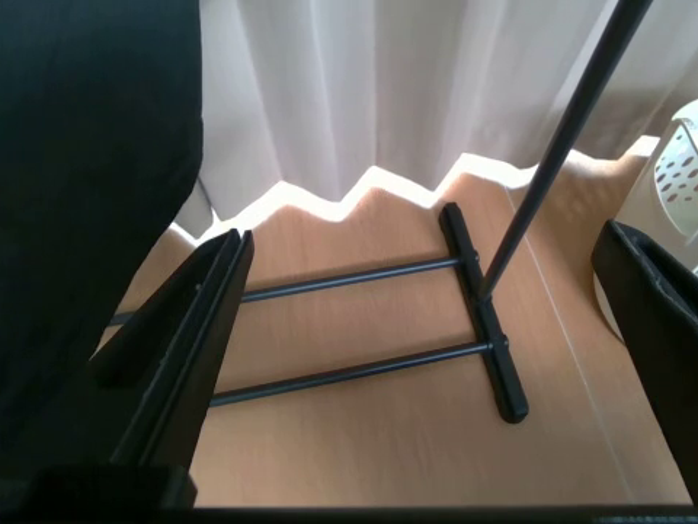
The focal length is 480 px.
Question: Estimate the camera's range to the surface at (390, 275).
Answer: 86cm.

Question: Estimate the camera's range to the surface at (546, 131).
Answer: 81cm.

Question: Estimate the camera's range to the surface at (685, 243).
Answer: 55cm.

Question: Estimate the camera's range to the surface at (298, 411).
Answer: 75cm.

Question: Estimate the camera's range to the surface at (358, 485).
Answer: 69cm.

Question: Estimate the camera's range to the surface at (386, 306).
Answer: 84cm.

